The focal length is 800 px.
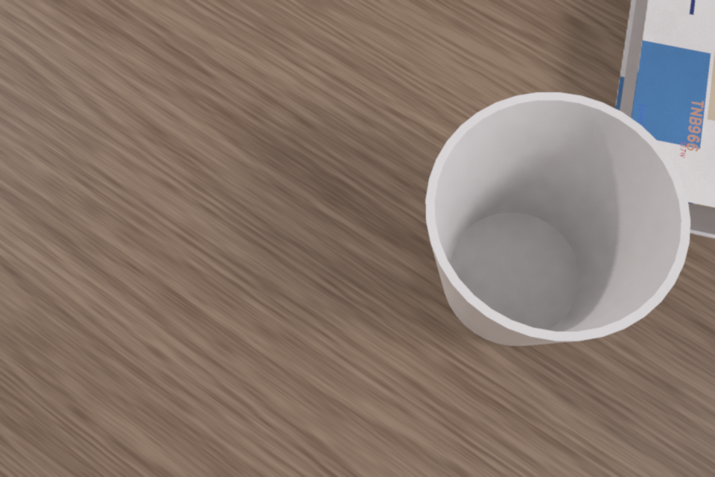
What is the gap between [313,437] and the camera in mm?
328

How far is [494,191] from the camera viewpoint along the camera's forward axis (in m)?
0.332

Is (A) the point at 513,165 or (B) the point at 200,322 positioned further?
(B) the point at 200,322

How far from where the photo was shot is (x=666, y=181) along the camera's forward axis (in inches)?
10.75

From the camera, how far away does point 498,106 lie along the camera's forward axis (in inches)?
10.96

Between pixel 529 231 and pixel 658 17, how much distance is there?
0.356ft

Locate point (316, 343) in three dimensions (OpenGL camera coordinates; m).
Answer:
(-0.017, -0.045, -0.339)

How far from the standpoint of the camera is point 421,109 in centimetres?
37.2

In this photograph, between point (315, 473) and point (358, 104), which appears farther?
point (358, 104)

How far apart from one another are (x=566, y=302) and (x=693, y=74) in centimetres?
11.1

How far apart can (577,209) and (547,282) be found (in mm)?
35

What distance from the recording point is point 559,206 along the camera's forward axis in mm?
336

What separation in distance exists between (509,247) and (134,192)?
0.553ft

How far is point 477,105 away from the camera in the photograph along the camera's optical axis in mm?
372

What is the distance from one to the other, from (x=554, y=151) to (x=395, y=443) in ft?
0.435

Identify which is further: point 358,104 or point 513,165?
point 358,104

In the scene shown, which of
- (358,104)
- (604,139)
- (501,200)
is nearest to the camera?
(604,139)

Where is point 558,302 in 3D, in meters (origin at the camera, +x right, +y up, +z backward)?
(0.085, -0.027, -0.340)

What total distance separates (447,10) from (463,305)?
6.74 inches

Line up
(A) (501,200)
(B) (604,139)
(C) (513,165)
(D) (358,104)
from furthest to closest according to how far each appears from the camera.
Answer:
(D) (358,104) > (A) (501,200) > (C) (513,165) > (B) (604,139)

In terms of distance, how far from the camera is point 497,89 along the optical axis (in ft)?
1.229

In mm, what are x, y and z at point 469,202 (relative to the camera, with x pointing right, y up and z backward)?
(46, 15, -328)

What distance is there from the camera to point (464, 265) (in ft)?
1.131
